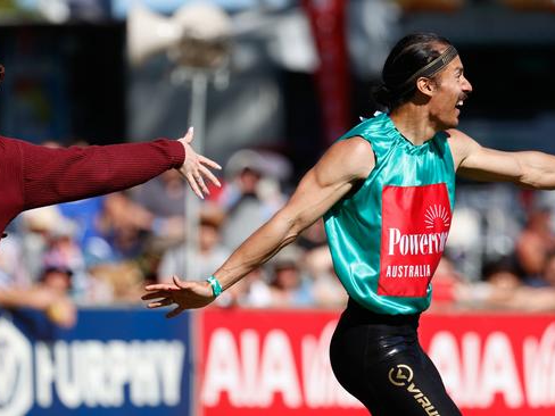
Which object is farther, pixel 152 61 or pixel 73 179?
pixel 152 61

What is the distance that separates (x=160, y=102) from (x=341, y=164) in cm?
2503

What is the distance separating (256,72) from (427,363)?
84.6 ft

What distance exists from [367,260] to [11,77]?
2271cm

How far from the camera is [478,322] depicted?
17692 mm

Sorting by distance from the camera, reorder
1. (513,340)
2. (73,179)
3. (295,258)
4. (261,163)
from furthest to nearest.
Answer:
(261,163) → (295,258) → (513,340) → (73,179)

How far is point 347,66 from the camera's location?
31682mm

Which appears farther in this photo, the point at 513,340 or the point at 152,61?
the point at 152,61

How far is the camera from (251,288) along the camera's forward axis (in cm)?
1949

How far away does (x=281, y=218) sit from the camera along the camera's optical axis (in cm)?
1027

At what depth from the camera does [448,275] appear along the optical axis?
64.7 feet

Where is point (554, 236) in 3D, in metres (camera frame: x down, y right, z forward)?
(0.24, 2.33, 22.96)

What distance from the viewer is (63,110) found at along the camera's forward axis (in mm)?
33712

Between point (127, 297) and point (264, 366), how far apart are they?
93.2 inches

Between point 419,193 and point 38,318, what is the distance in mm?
8327

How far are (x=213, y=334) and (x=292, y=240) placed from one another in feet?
25.3

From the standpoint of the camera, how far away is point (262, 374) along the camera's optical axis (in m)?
18.0

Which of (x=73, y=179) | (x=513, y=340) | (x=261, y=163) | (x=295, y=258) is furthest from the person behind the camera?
(x=261, y=163)

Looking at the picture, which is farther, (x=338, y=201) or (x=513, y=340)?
(x=513, y=340)

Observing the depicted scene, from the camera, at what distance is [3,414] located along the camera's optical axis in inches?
720

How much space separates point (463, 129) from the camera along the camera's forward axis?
33575mm

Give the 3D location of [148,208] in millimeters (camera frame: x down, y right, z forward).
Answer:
(5, -1221, 25824)

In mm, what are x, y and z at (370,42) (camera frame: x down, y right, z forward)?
(-2095, 1174, 34554)
